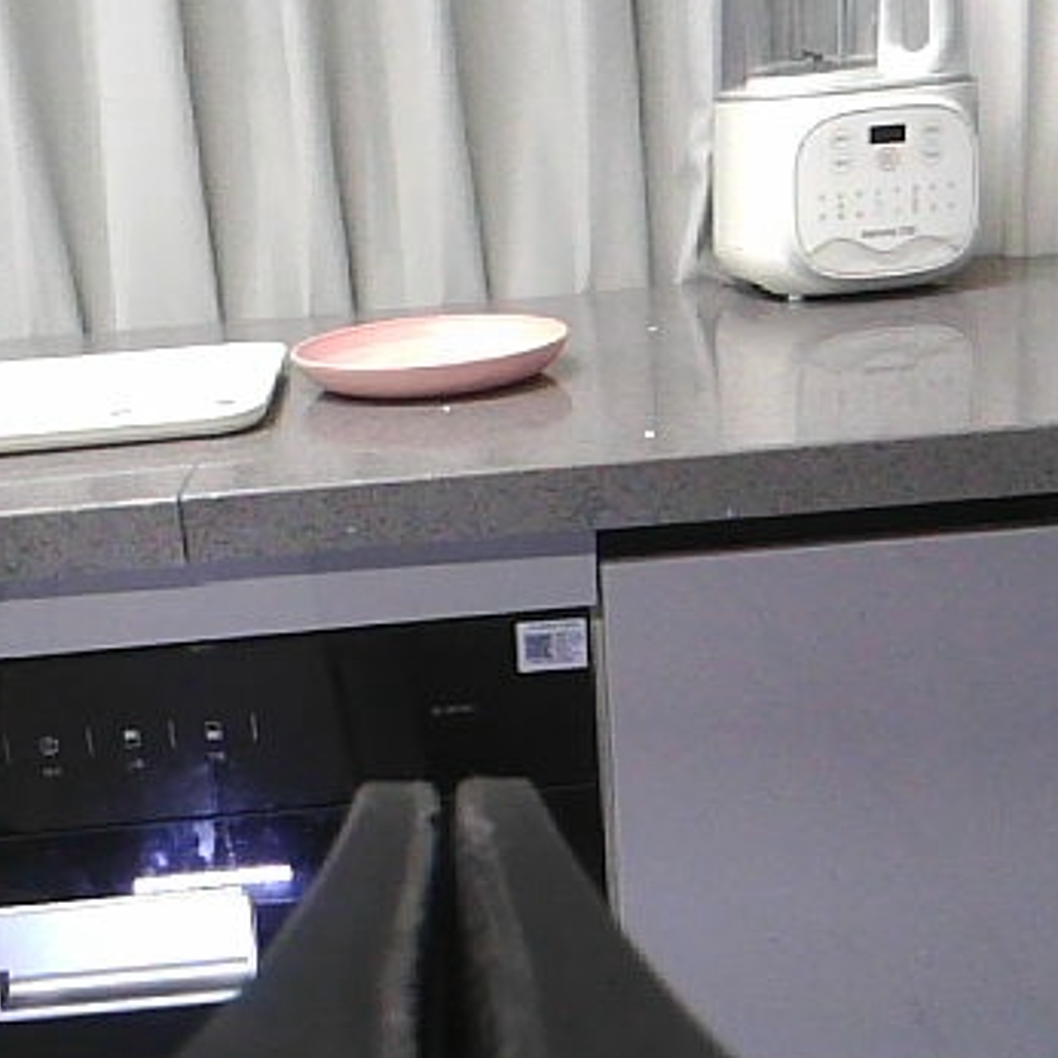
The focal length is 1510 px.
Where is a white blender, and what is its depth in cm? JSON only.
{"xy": [848, 105], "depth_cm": 120.8}
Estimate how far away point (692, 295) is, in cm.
137.9
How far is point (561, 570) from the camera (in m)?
0.86
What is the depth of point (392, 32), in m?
1.40
